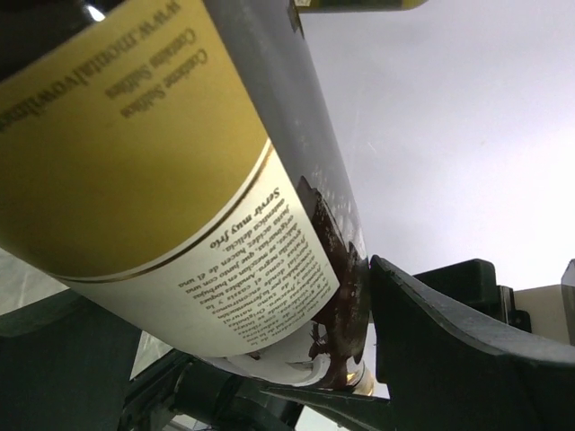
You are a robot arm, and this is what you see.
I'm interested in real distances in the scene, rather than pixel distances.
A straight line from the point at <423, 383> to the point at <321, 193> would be 51 millimetres long.
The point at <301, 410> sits 396 millimetres from the camera.
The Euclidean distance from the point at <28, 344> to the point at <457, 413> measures 84 millimetres.
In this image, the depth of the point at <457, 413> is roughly 76 millimetres.
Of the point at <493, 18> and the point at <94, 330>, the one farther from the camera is the point at <493, 18>.
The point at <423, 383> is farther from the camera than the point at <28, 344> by 21 millimetres.
